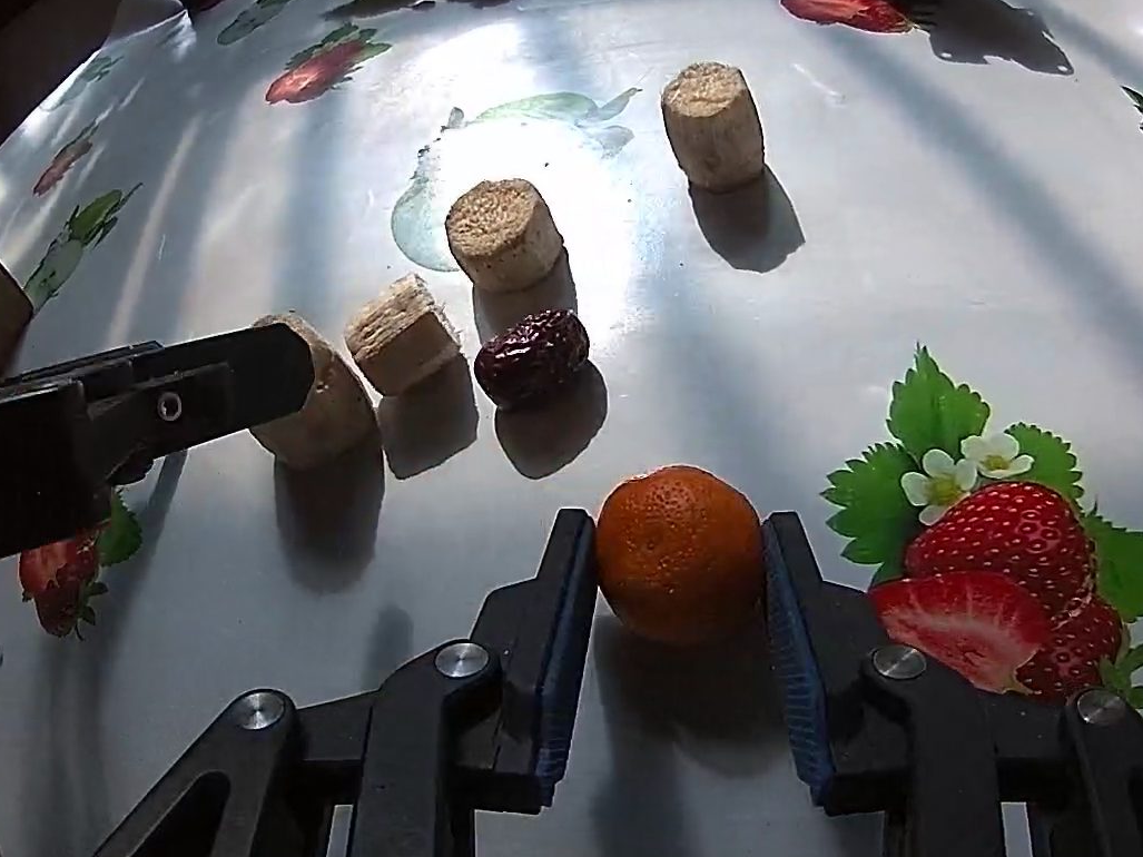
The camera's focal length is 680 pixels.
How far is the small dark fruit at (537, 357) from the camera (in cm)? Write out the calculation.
Physical span ~ 2.7 cm
Opposite edges: (486, 393), (583, 326)
Span in the image = sqrt((583 - 486)**2 + (393 - 326)**2) = 118 px
Depth = focal length * physical span / span in the image = 680 * 2.7 / 118 = 15.6 cm
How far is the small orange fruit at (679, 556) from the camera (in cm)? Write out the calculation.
Physical span ~ 3.0 cm
Opposite edges: (674, 466), (684, 645)
Span in the image = sqrt((684 - 674)**2 + (645 - 466)**2) = 179 px
Depth = focal length * physical span / span in the image = 680 * 3.0 / 179 = 11.4 cm
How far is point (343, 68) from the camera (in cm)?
28.9
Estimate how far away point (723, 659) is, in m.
0.118
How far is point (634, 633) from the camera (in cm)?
11.2
